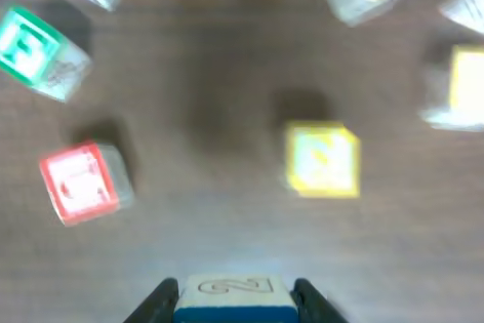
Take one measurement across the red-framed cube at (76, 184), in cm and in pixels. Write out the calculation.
Real size ≈ 3.9 cm
Endpoints: (49, 194), (125, 168)
Apparent size = sqrt((125 - 49)^2 + (194 - 168)^2) = 80 px
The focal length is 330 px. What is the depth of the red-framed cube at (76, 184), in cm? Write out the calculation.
Depth = focal length * real size / apparent size = 330 * 3.9 / 80 = 16.1 cm
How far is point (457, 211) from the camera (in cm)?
19.1
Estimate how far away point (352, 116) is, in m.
0.189
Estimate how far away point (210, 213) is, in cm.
19.1
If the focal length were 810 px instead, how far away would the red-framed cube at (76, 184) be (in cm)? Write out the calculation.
Depth = focal length * real size / apparent size = 810 * 3.9 / 80 = 39.5 cm
